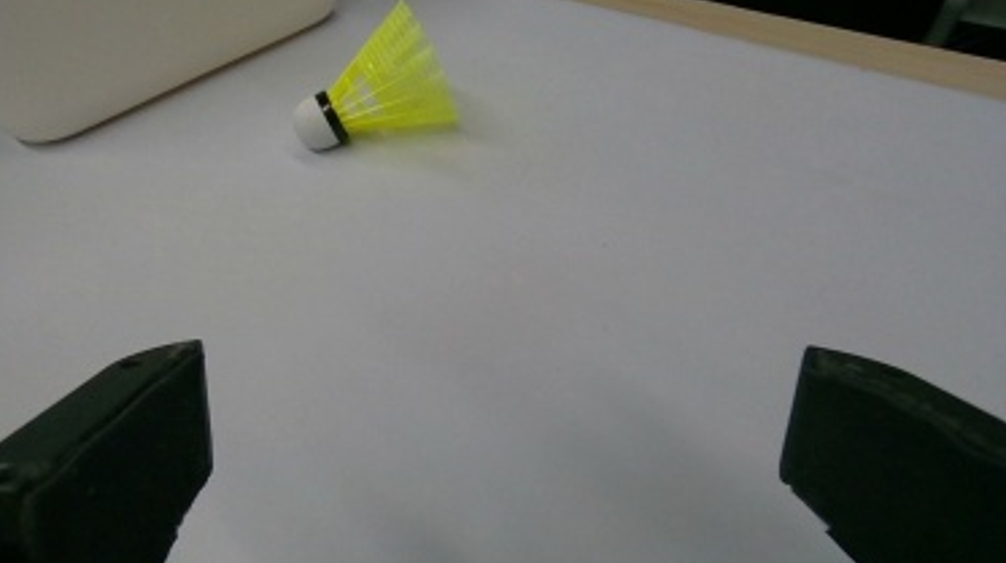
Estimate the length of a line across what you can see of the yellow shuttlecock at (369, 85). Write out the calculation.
True size ≈ 7.8 cm
Edges: (294, 118), (435, 58)
Size in the image = √((435 - 294)² + (118 - 58)²) = 153 px
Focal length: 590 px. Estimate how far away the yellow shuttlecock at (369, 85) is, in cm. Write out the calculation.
Depth = focal length × true size / size in the image = 590 × 7.8 / 153 = 30.1 cm
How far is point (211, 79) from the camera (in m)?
0.385
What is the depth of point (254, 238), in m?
0.270
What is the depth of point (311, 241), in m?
0.264
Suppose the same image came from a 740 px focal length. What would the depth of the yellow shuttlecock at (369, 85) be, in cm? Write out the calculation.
Depth = focal length × true size / size in the image = 740 × 7.8 / 153 = 37.7 cm
